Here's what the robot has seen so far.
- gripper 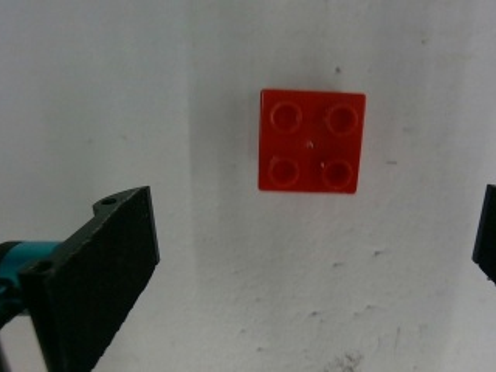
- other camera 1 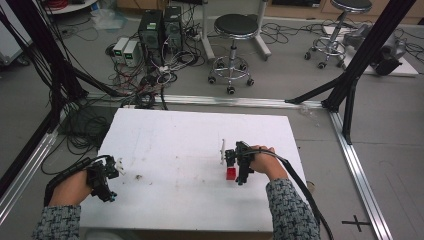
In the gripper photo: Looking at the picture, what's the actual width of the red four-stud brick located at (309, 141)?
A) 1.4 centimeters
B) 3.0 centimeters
B
